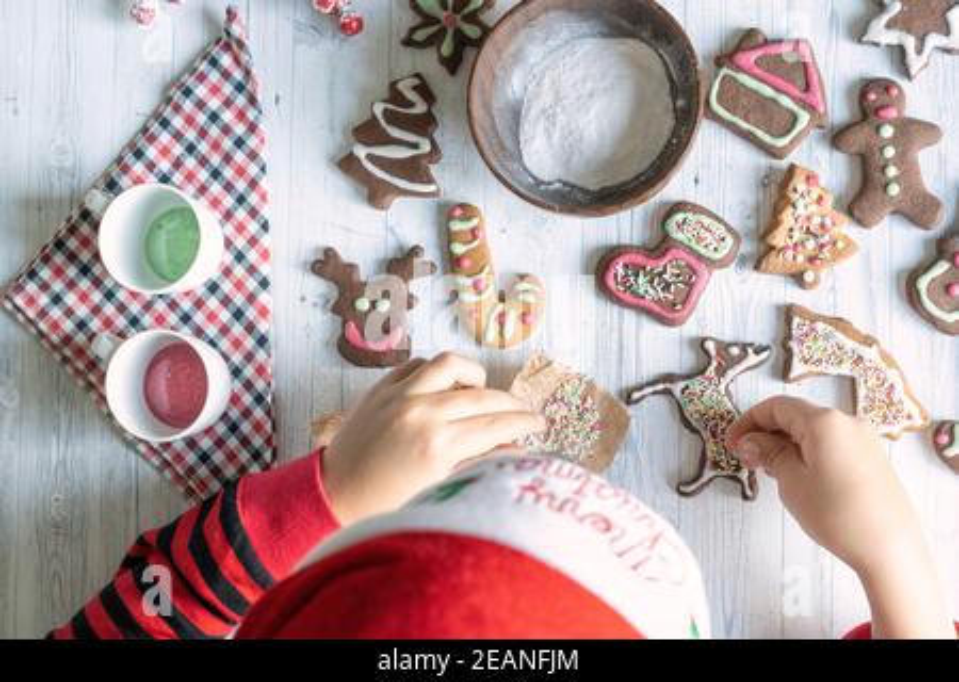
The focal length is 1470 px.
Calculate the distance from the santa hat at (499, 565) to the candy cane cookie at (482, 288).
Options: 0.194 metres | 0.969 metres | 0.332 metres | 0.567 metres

0.332 metres

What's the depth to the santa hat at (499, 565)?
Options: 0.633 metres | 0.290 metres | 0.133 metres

0.633 metres

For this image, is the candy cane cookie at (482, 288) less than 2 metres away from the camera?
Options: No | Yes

Yes

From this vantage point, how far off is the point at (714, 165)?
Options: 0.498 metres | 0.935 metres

0.935 metres

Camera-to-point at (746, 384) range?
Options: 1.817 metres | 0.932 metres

0.932 metres

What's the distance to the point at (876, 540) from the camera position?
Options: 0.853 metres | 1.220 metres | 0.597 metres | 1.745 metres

0.853 metres

